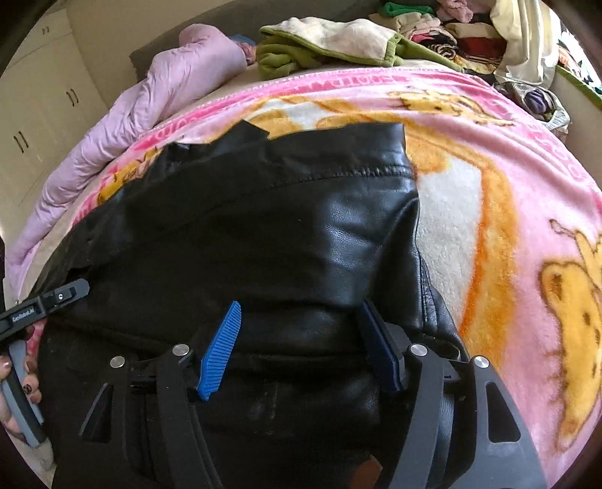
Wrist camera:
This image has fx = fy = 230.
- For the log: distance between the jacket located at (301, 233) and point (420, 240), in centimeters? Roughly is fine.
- 9 cm
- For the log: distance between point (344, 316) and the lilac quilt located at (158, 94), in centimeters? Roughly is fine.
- 89 cm
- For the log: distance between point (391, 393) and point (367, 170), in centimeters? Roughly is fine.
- 13 cm
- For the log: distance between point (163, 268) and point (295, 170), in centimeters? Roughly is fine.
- 12 cm
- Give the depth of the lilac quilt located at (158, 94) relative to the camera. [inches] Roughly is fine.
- 22 in
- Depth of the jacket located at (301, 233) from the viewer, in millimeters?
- 127 mm
